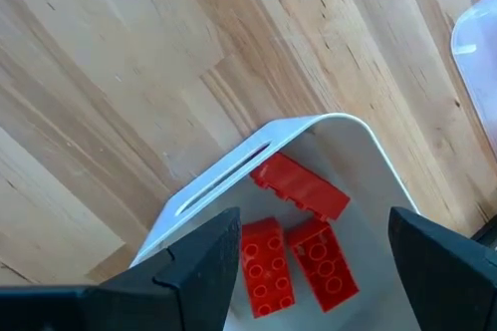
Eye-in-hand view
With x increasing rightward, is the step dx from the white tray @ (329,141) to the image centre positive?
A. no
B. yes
A
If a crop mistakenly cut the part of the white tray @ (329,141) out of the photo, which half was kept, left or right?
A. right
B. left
B
